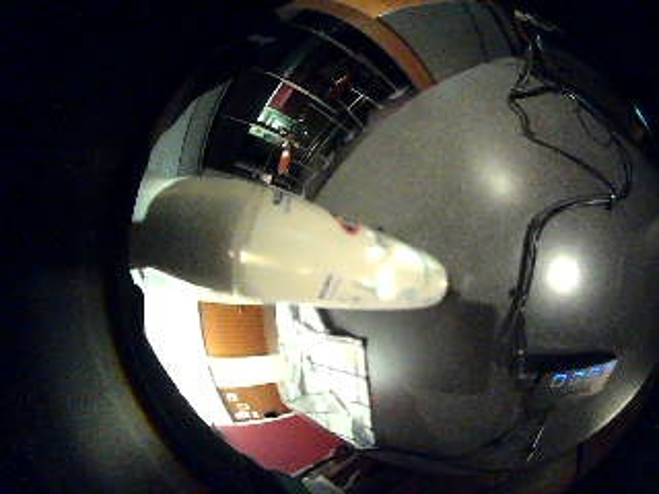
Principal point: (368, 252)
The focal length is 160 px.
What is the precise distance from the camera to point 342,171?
346 millimetres

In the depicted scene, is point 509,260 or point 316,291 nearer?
point 316,291

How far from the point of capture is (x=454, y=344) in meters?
0.134

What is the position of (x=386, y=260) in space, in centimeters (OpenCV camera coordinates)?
(1.0, 0.5, 9.0)

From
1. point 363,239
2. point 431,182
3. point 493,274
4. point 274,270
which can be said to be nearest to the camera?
point 274,270

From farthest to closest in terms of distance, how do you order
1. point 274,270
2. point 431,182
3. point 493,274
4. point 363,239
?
point 431,182 > point 493,274 > point 363,239 > point 274,270

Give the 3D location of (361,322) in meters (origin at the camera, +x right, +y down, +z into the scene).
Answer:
(-0.011, 0.108, 0.230)

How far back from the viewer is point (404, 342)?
0.174 meters

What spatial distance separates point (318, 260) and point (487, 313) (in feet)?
0.505

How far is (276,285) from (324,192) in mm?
384

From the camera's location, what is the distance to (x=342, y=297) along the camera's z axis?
78 millimetres

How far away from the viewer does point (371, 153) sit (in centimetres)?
28.0

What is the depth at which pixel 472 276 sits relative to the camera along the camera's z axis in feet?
0.444

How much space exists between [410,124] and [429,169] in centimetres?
12.2

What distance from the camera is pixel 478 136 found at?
137 mm

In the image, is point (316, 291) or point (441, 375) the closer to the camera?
point (316, 291)

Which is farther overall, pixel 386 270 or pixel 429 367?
pixel 429 367

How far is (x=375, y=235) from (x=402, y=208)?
0.433 feet

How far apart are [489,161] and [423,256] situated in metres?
0.140

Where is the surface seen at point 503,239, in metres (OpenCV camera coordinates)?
(0.129, -0.012, 0.118)

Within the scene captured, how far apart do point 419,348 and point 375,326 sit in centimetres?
7.1

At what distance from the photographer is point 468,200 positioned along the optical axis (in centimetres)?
14.7

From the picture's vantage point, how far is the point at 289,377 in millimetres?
369
